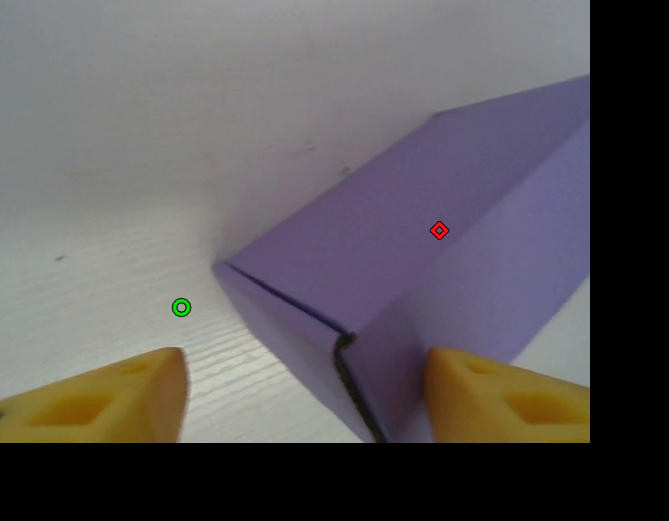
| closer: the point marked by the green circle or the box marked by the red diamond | the box marked by the red diamond |
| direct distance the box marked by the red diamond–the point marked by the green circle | 112 mm |
